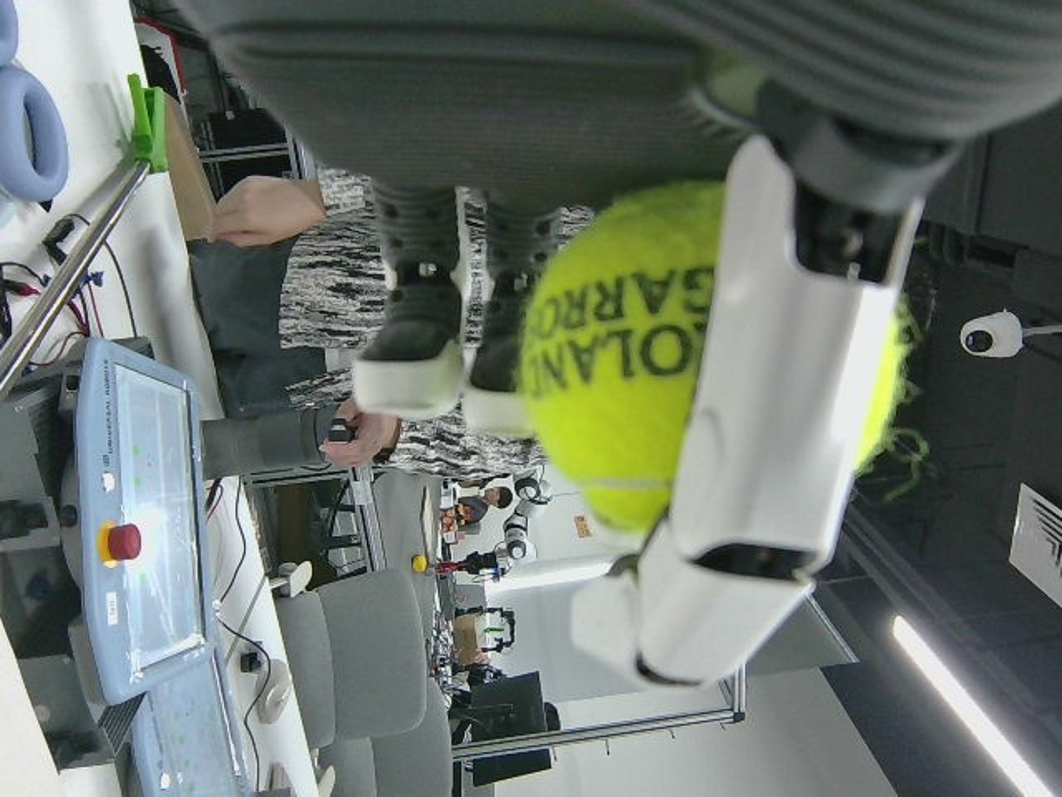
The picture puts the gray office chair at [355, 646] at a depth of 83.0 in.
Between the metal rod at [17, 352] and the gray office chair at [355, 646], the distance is 65.5 in.
